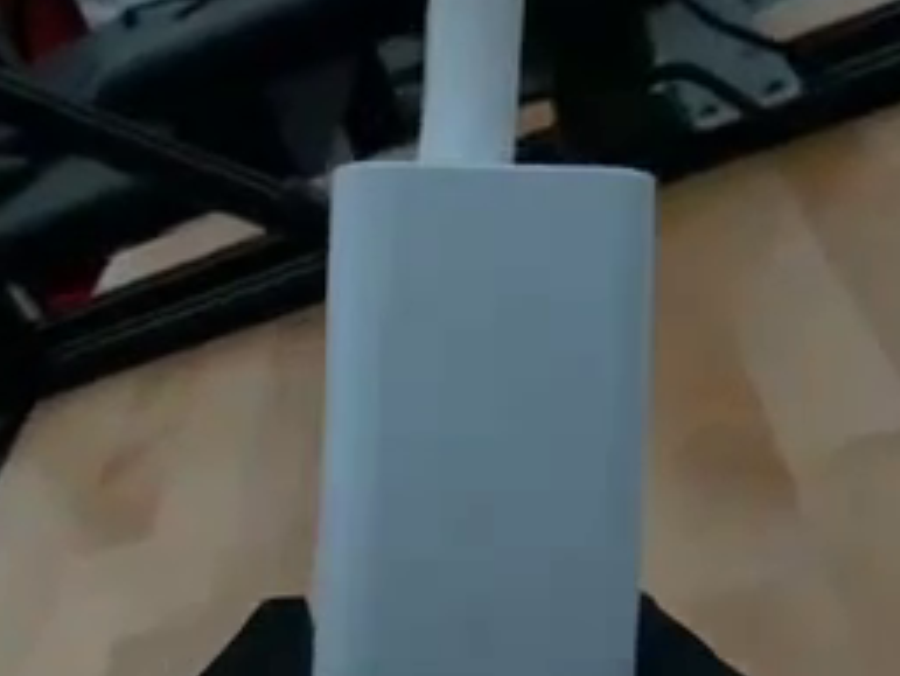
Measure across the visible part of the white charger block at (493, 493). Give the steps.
Physical size ~ 2.4 cm
Edges: (324, 487), (642, 500)
Size in the image = sqrt((642 - 324)**2 + (500 - 487)**2) = 318 px
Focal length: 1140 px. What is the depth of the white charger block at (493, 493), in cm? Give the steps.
Depth = focal length * physical size / size in the image = 1140 * 2.4 / 318 = 8.6 cm
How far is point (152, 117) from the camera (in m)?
0.872
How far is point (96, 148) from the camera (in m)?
0.589
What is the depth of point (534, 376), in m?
0.086
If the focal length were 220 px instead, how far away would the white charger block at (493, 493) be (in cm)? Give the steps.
Depth = focal length * physical size / size in the image = 220 * 2.4 / 318 = 1.7 cm
